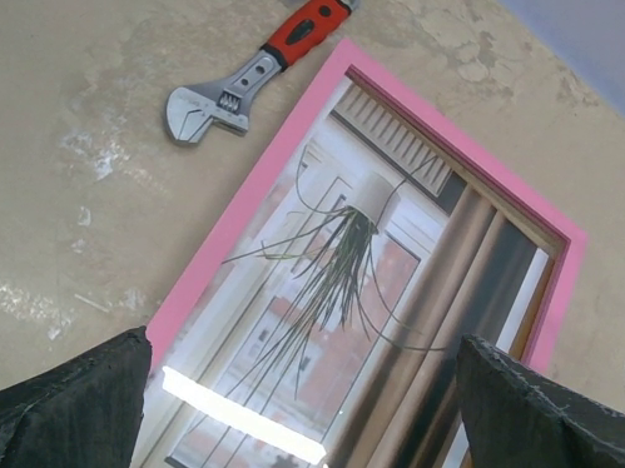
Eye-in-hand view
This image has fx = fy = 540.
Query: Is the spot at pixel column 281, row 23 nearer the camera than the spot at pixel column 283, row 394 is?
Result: No
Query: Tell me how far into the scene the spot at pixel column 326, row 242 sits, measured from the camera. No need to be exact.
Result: 47 centimeters
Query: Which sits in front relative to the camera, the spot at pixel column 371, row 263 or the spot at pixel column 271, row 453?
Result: The spot at pixel column 271, row 453
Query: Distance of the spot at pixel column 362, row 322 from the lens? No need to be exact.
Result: 47 centimeters
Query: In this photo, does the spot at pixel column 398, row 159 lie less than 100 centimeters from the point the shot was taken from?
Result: Yes
